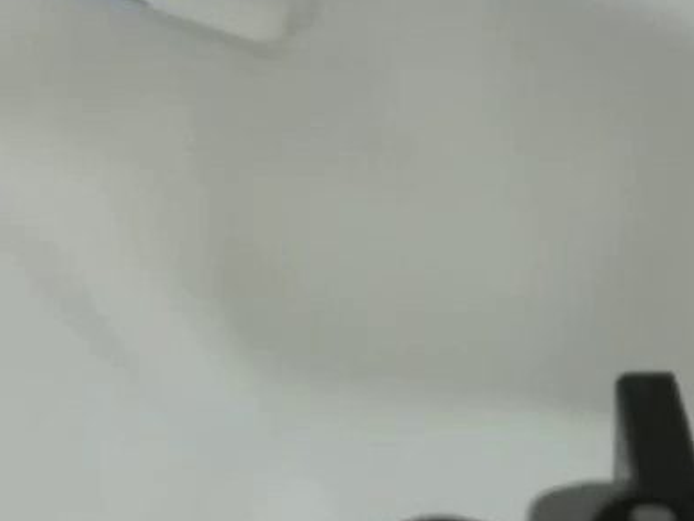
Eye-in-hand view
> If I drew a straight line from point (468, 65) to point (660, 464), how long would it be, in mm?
123
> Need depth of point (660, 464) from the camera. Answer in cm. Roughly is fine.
14
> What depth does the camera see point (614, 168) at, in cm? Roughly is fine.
25
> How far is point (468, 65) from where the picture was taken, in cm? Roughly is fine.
24
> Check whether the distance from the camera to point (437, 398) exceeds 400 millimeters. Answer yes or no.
no
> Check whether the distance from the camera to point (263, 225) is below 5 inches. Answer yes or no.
no
